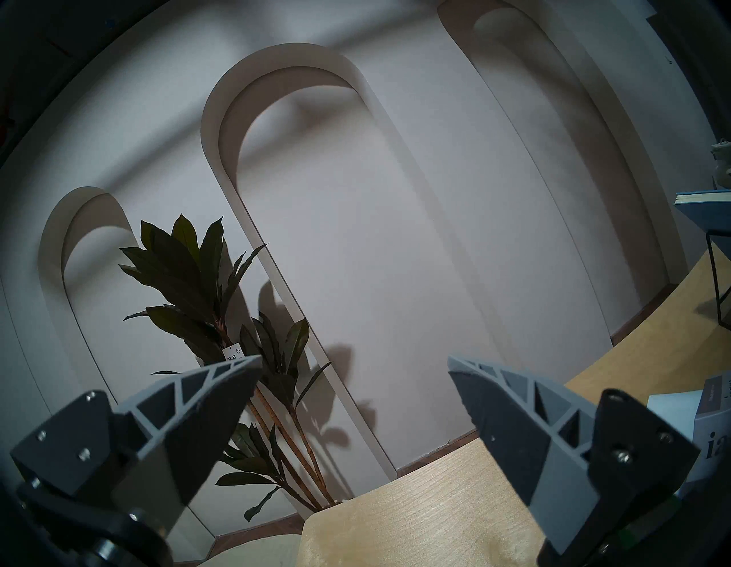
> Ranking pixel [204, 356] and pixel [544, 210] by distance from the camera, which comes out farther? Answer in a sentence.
Pixel [544, 210] is further.
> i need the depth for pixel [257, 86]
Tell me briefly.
Around 1343 mm.
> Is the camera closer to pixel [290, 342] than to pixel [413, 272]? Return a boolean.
true
